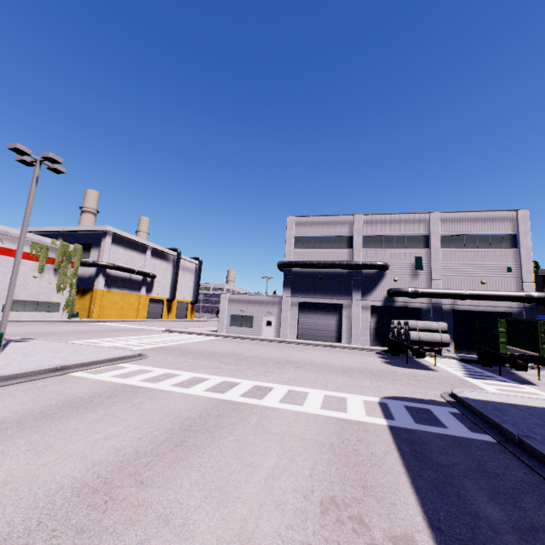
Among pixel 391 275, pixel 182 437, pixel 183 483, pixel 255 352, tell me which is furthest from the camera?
pixel 391 275

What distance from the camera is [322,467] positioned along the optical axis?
530cm

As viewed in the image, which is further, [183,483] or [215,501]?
[183,483]

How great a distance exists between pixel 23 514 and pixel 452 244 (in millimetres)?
34662

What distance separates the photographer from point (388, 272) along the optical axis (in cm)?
3023

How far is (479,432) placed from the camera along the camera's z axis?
25.2ft

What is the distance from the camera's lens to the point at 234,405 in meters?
8.51

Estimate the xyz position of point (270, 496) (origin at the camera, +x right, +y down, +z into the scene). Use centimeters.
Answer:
(-3, 358, 435)

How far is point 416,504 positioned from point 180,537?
3646 mm

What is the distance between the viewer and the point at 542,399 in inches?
427

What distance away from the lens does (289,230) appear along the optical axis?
33750mm

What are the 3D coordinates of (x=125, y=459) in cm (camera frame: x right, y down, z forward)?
(-277, 352, 514)

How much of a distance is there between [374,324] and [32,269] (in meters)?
43.3

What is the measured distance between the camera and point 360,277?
30.7 m

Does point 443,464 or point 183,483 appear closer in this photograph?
point 183,483

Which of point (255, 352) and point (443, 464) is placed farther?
point (255, 352)

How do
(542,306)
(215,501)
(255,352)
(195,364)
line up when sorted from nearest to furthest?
1. (215,501)
2. (195,364)
3. (255,352)
4. (542,306)

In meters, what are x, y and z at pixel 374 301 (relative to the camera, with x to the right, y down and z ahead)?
(11.24, 3.24, 30.09)

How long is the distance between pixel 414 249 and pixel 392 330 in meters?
10.4

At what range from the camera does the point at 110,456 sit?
5215 millimetres

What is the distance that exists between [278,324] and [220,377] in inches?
813

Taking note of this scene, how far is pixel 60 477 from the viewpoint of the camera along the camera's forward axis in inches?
177

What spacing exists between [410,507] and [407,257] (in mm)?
29125
